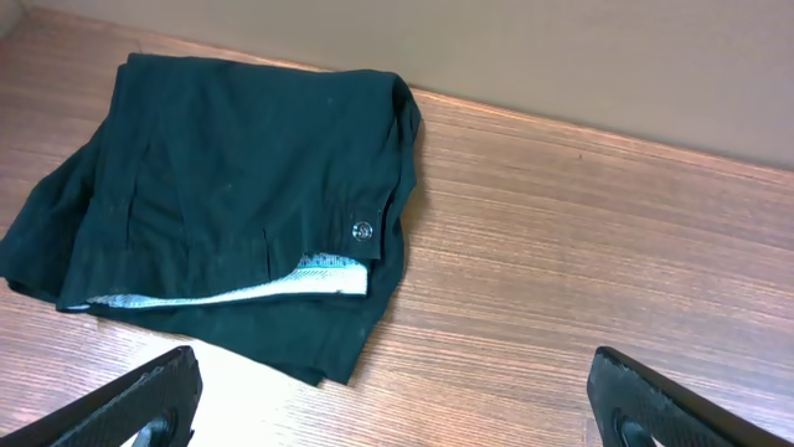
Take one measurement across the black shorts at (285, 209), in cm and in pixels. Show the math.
True size: about 29.3 cm
Edges: (80, 149), (404, 244)
Apparent size = sqrt((404 - 80)^2 + (244 - 149)^2) = 338 px
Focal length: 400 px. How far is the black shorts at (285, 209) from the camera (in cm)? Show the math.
Depth = focal length * true size / apparent size = 400 * 29.3 / 338 = 34.7 cm
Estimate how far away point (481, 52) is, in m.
0.37
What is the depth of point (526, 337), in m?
0.32
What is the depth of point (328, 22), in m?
0.38
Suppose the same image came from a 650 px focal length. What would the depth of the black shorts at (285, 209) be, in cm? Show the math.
Depth = focal length * true size / apparent size = 650 * 29.3 / 338 = 56.3 cm
